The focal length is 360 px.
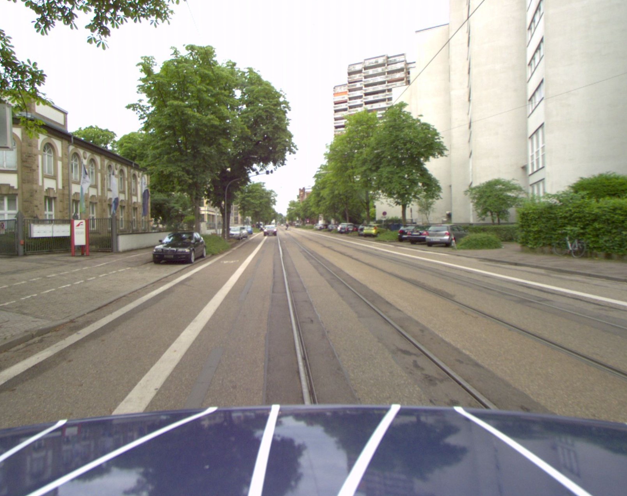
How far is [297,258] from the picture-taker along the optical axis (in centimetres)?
1667

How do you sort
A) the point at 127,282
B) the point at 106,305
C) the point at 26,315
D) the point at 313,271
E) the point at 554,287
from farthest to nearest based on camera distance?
the point at 313,271 > the point at 127,282 > the point at 554,287 > the point at 106,305 > the point at 26,315

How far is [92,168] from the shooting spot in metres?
26.7

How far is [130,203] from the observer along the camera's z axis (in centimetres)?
3339

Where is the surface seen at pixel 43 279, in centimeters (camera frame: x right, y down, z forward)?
(-857, 101, 1044)

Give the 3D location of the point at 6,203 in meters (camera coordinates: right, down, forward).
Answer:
(-18.03, -2.61, 18.88)

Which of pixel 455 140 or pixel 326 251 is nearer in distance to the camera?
pixel 326 251

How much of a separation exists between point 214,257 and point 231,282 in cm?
962

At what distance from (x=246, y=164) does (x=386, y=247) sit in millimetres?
14397

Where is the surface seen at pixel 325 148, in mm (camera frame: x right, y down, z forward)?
(1284, -12619, 44664)

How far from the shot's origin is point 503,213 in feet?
93.6

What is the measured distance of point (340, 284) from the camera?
9675 millimetres

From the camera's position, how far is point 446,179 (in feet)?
148

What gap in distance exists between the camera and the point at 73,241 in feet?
52.1

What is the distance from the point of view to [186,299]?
8227 mm

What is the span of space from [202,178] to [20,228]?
924 cm

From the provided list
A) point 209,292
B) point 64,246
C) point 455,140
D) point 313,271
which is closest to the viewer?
point 209,292

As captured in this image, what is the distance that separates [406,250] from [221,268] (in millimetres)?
11783

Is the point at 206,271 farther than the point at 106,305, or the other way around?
the point at 206,271

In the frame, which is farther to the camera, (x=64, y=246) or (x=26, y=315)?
(x=64, y=246)

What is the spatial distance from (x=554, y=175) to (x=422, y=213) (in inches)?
875

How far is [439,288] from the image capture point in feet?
30.0

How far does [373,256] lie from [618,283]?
8.74 metres
